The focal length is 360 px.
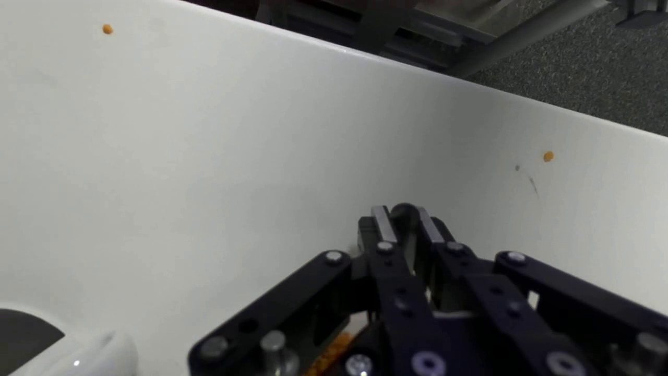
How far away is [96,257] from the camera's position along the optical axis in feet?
0.568

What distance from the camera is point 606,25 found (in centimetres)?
117.6

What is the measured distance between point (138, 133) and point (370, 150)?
11.5 cm

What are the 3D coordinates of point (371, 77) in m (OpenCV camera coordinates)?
(0.022, -0.057, 0.185)

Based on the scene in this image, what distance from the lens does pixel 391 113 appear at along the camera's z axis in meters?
0.187

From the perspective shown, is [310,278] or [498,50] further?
[498,50]

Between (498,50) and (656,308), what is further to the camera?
(498,50)

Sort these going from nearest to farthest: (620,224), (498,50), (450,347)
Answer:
(450,347) < (620,224) < (498,50)

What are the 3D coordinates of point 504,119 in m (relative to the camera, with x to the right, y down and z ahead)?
(0.095, -0.037, 0.194)

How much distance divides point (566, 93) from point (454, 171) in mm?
1239

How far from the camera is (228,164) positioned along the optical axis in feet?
0.585

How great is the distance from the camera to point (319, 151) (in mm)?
183

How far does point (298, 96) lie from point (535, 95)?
1.213 meters

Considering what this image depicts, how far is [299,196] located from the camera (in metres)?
0.183

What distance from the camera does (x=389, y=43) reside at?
992 millimetres

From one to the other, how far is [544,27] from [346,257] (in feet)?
1.945

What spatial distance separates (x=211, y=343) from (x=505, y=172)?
0.567 feet

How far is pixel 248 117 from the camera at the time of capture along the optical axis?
0.585 ft

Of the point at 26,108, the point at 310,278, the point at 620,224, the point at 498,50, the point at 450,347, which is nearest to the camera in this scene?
the point at 450,347

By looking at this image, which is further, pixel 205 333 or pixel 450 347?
pixel 205 333

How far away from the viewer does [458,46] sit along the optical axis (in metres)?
0.986

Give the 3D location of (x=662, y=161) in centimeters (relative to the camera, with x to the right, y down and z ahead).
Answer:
(19.2, -1.5, 20.6)

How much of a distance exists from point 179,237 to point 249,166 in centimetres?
4.9
